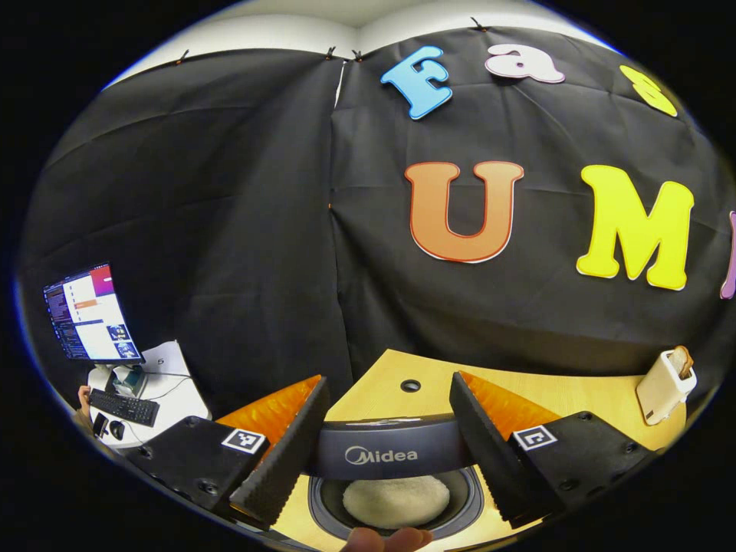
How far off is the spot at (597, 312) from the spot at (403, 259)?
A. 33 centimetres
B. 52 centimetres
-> B.
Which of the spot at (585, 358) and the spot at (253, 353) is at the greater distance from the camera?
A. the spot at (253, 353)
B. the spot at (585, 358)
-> A.
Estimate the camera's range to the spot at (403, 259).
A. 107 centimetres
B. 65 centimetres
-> B.
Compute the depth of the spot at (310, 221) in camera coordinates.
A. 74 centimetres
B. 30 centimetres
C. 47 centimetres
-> A.
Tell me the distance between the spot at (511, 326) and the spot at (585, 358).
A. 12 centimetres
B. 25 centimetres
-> B.
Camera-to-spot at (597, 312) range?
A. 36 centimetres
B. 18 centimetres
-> A.
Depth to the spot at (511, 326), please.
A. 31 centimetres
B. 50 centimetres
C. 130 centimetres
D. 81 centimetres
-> B.
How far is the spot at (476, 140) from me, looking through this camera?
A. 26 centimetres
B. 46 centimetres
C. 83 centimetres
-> B.
